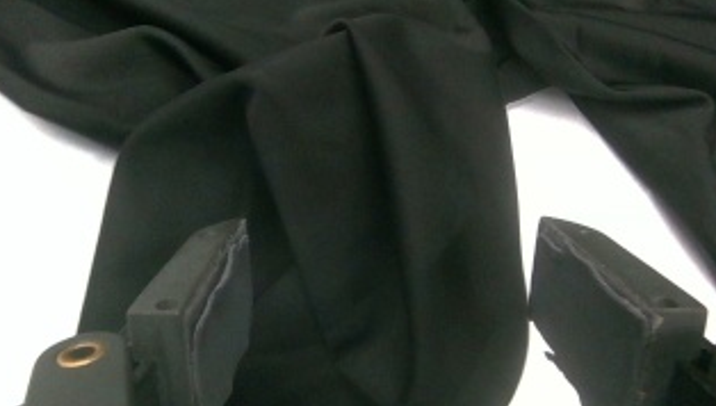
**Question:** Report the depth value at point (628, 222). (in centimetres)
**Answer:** 18.0

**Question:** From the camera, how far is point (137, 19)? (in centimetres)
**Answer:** 17.9

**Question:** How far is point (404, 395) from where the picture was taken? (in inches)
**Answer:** 4.5

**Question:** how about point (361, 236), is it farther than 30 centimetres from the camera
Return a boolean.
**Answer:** false

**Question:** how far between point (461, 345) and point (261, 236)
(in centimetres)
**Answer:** 5.9

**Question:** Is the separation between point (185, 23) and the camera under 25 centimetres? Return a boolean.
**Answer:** true

